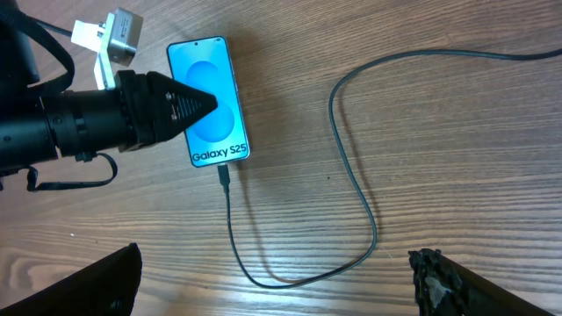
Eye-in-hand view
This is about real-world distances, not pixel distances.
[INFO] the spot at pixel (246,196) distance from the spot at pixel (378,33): 9.1 in
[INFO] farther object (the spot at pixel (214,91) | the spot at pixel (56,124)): The spot at pixel (214,91)
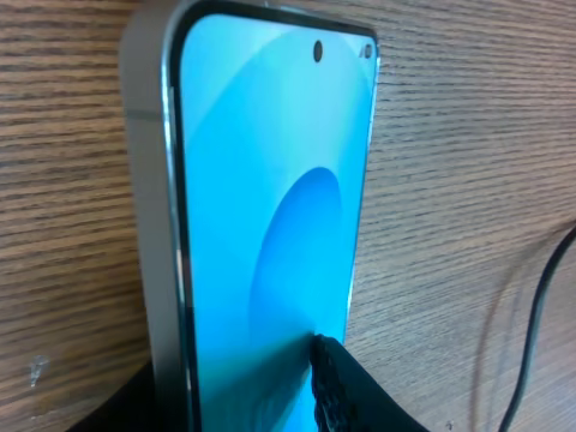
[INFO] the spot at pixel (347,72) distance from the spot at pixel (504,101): 3.3 in
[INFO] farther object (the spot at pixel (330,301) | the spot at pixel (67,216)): The spot at pixel (330,301)
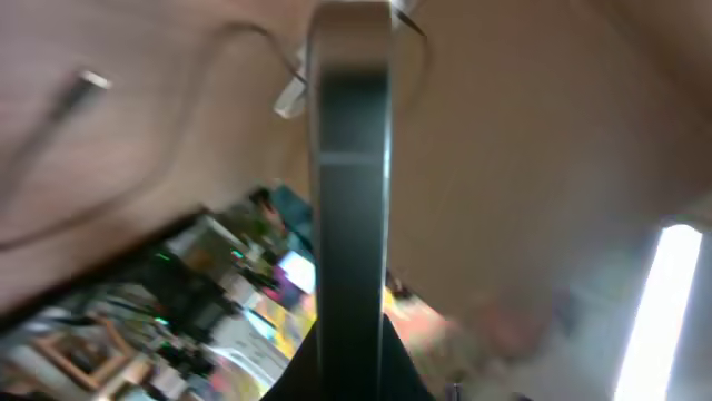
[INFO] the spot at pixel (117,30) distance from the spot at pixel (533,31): 31.8 in
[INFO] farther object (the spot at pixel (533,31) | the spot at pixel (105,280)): The spot at pixel (533,31)
